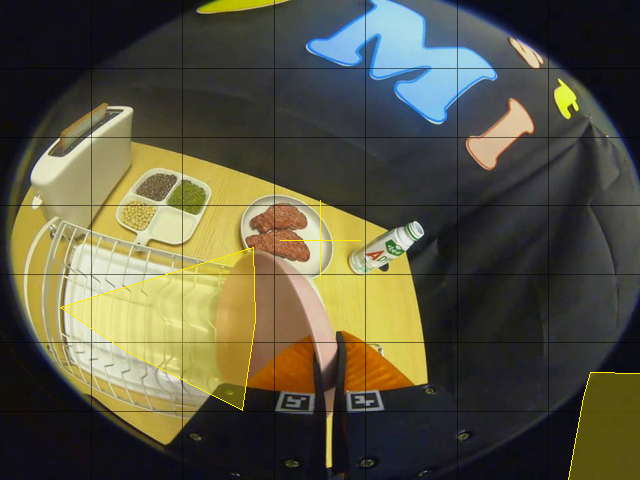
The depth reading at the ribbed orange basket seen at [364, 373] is 0.085 metres.
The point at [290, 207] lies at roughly 0.496 metres from the camera.
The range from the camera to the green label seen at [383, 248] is 0.435 metres.
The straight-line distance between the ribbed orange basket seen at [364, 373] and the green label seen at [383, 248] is 0.371 metres.
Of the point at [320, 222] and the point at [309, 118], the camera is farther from the point at [320, 222].
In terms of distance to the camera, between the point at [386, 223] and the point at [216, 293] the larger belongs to the point at [386, 223].
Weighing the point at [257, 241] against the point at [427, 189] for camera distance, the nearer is the point at [257, 241].
